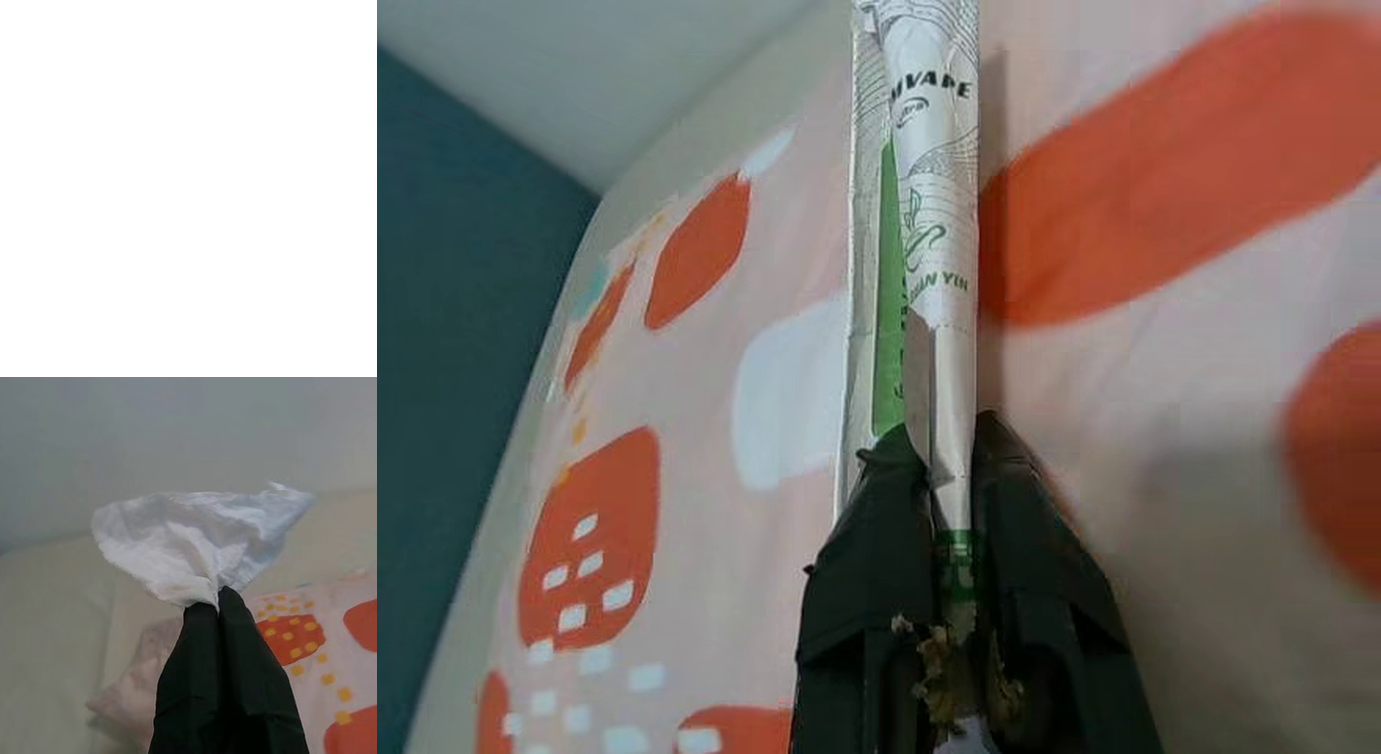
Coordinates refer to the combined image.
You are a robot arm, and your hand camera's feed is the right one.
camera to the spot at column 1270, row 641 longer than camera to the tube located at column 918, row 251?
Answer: nope
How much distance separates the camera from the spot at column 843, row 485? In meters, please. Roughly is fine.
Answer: 0.11 m
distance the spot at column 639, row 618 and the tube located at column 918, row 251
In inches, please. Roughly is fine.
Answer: 5 in
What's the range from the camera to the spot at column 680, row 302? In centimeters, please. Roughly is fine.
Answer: 21 cm
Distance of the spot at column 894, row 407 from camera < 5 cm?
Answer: nope
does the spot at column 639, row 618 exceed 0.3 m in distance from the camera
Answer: nope
